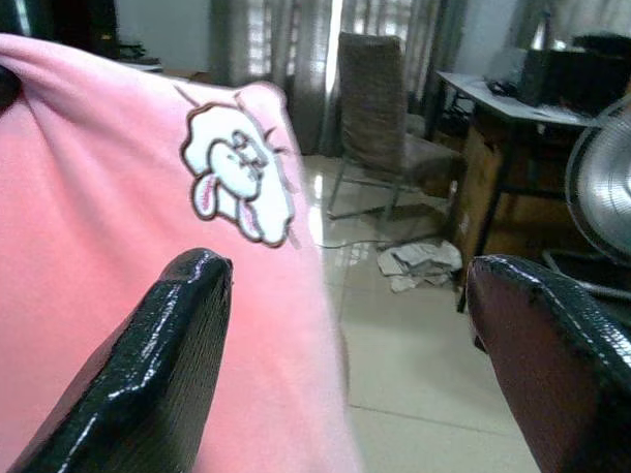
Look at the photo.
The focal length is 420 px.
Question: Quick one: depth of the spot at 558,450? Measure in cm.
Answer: 6.9 centimeters.

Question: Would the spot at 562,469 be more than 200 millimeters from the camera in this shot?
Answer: Nope.

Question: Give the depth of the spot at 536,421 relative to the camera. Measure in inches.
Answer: 3.0 inches.

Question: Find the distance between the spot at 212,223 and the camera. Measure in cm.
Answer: 24.8 centimeters.

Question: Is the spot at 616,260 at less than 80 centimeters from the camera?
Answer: Nope.

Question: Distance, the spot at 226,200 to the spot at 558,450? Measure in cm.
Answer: 22.2 centimeters.

